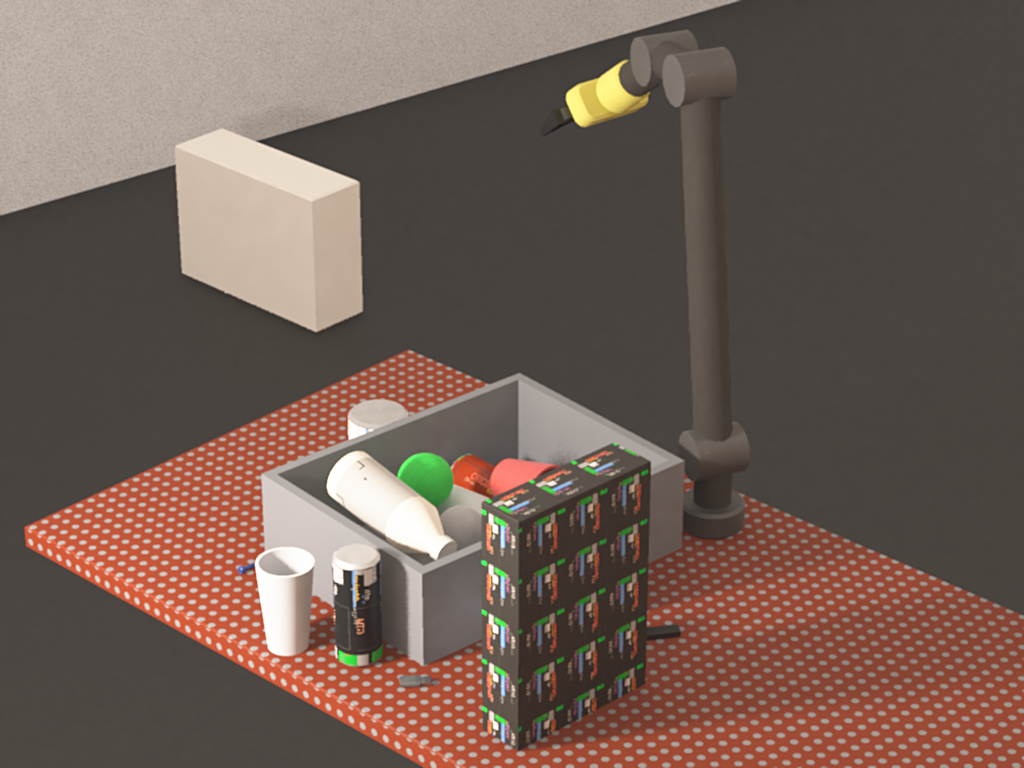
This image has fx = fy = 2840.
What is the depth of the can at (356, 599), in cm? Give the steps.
True size: about 14.0 cm
Edge pixels: (355, 544), (359, 666)
Apparent size = sqrt((359 - 355)^2 + (666 - 544)^2) = 122 px
Depth = focal length * true size / apparent size = 2840 * 14.0 / 122 = 325.9 cm
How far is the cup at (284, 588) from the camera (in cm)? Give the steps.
True size: about 12.2 cm
Edge pixels: (284, 547), (284, 655)
Apparent size = 655 - 547 = 108 px
Depth = focal length * true size / apparent size = 2840 * 12.2 / 108 = 320.8 cm
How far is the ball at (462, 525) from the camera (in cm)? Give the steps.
True size: about 4.8 cm
Edge pixels: (454, 506), (471, 544)
Apparent size = sqrt((471 - 454)^2 + (544 - 506)^2) = 42 px
Depth = focal length * true size / apparent size = 2840 * 4.8 / 42 = 324.6 cm
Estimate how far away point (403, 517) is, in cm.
320.8
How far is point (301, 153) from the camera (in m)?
6.53
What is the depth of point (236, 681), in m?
4.58
